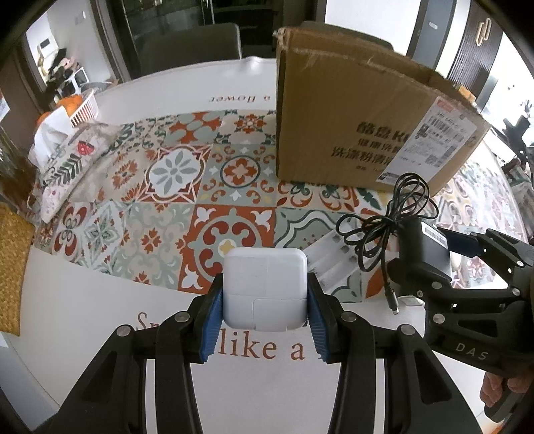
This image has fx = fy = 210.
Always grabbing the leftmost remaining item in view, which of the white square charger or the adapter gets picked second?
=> the adapter
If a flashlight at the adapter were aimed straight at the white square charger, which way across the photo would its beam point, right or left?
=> left
